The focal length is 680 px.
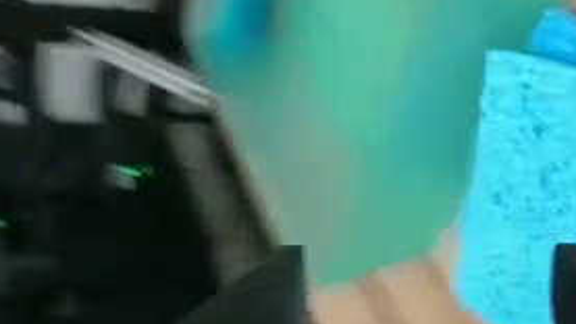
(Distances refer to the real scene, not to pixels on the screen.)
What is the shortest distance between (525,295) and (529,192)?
0.121ft

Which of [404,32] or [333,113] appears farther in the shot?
[333,113]

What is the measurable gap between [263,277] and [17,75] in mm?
885

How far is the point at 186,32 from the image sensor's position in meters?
0.753

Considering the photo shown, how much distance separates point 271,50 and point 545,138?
33.0 centimetres

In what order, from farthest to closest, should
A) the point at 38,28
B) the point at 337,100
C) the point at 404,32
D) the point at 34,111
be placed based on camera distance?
the point at 34,111 > the point at 38,28 > the point at 337,100 > the point at 404,32

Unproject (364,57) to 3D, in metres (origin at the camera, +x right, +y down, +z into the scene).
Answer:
(0.045, -0.061, 0.389)

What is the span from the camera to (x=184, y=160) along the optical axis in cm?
385.5

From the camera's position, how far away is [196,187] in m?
3.734

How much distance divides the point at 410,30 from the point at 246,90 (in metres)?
0.249

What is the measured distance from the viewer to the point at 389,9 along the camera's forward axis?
14.29 inches

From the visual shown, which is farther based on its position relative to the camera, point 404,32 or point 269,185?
point 269,185

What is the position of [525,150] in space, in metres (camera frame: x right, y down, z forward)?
(0.081, -0.004, 0.223)

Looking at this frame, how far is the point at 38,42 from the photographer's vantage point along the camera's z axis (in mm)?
713

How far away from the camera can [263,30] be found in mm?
524

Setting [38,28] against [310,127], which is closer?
[310,127]

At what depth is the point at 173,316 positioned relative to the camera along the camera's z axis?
3.002 metres

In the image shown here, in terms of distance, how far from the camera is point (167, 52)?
0.753 m

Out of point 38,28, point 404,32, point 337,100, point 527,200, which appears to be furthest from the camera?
point 38,28

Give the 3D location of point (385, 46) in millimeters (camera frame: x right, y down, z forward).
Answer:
(54, -63, 367)

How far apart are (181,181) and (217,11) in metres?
3.204

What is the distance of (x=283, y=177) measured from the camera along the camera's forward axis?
1.664 feet

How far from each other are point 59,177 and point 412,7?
618 millimetres
